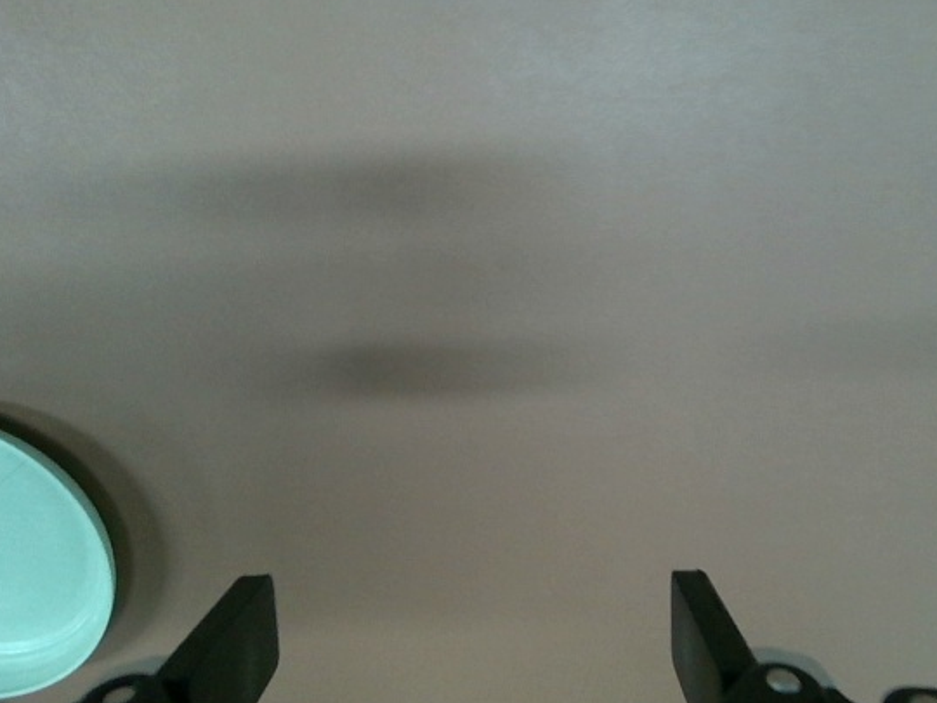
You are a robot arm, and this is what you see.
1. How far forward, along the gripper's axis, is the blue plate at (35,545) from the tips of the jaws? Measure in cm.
Approx. 24.9 centimeters
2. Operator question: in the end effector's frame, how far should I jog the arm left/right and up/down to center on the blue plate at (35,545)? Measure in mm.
Left 293 millimeters and down 102 millimeters
